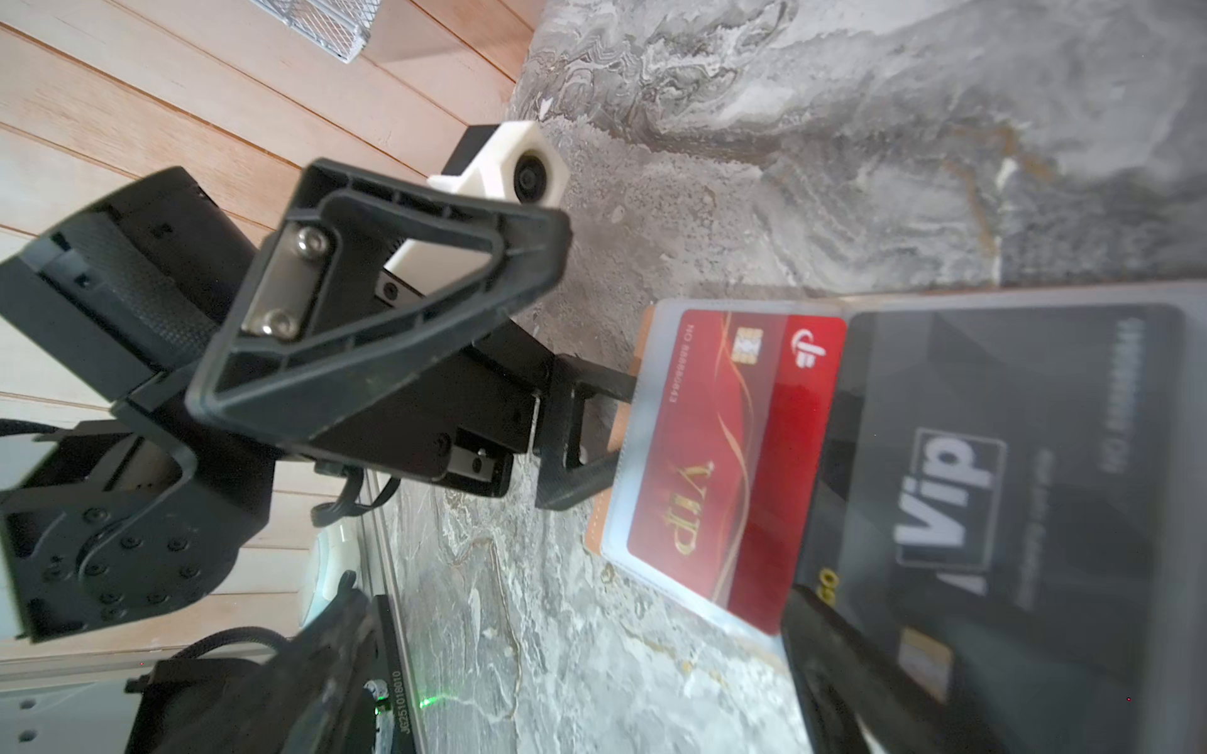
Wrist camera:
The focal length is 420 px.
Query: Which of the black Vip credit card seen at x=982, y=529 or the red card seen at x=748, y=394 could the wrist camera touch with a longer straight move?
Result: The red card
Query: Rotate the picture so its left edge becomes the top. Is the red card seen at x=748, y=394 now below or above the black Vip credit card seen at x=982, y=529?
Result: Above
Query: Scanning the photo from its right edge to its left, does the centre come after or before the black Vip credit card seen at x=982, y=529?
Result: After
